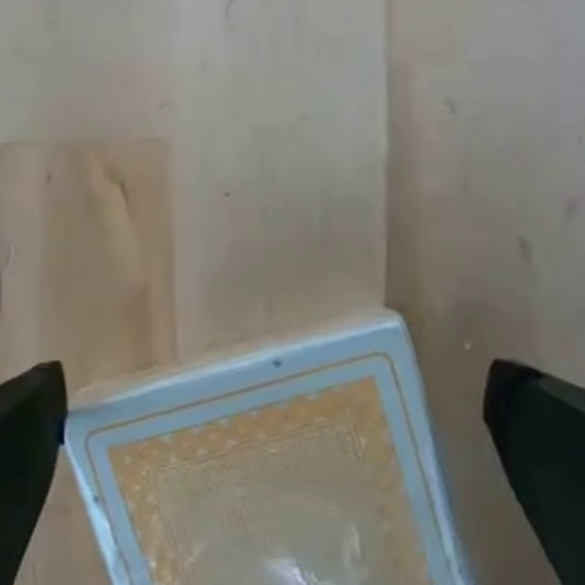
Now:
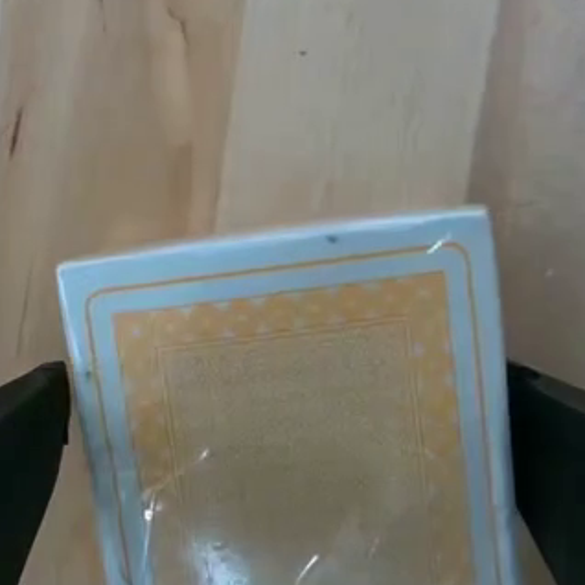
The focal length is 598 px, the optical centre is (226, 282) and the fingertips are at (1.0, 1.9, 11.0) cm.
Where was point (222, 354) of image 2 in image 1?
[202, 468]
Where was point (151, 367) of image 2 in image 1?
[146, 486]
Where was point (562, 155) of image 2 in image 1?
[462, 245]
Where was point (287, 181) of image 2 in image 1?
[232, 305]
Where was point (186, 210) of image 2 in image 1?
[150, 342]
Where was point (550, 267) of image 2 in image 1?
[468, 340]
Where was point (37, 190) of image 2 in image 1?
[23, 342]
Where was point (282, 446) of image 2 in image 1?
[262, 533]
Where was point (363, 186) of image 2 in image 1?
[297, 299]
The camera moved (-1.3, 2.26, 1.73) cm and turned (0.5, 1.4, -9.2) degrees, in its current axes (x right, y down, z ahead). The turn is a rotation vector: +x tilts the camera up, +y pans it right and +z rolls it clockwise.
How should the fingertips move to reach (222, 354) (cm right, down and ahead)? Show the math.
Match in image 1: (202, 468)
Lens distortion: small
Without the rotation = (202, 468) rotated by (-0.5, -1.4, 9.2) degrees = (157, 467)
Parallax in y = 467 - 354 = 113 px
Pixels from centre = 467 - 282 = 185 px
Depth = (focal length * move down - pixels from centre * move ahead) / parallax = (598 * 2.26 - 185 * 1.73) / 113 = (1351.48 - 320.05) / 113 = 1031.43 / 113 = 9.1 cm
Right of the camera = (x - centre x) * depth / focal length = (222 - 226) * 9.1 / 598 = -0.1 cm
Down from the camera = (y - centre y) * depth / focal length = (354 - 282) * 9.1 / 598 = 1.1 cm
From the fingertips = (right, down, depth) - fingertips = (-0.1, 1.1, 9.1) - (1.0, 1.9, 11.0) = (-1.1, -0.8, -1.9) cm
If I closed now, would that point be between the fingertips? maybe
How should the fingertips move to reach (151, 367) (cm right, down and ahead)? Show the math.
Match in image 1: (146, 486)
Lens distortion: small
Without the rotation = (146, 486) rotated by (-0.5, -1.4, 9.2) degrees = (99, 476)
Parallax in y = 476 - 367 = 109 px
Pixels from centre = 476 - 282 = 194 px
Depth = (focal length * move down - pixels from centre * move ahead) / parallax = (598 * 2.26 - 194 * 1.73) / 109 = (1351.48 - 335.62) / 109 = 1015.86 / 109 = 9.3 cm
Right of the camera = (x - centre x) * depth / focal length = (151 - 226) * 9.3 / 598 = -1.2 cm
Down from the camera = (y - centre y) * depth / focal length = (367 - 282) * 9.3 / 598 = 1.3 cm
From the fingertips = (right, down, depth) - fingertips = (-1.2, 1.3, 9.3) - (1.0, 1.9, 11.0) = (-2.2, -0.6, -1.7) cm
If I closed now, would that point be between the fingertips? maybe
